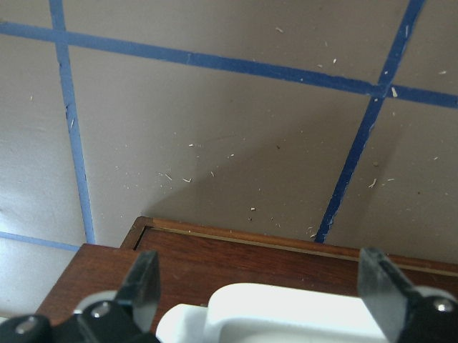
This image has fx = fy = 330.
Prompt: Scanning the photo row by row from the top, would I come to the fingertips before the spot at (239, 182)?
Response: No.

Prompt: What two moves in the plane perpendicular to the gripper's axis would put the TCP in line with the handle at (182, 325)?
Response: It's 4.2 cm left and 5.6 cm down.

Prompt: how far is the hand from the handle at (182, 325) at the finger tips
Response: 7.3 cm from the fingertips.

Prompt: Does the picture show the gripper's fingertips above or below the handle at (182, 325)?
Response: In the picture, the gripper's fingertips are above the handle at (182, 325).

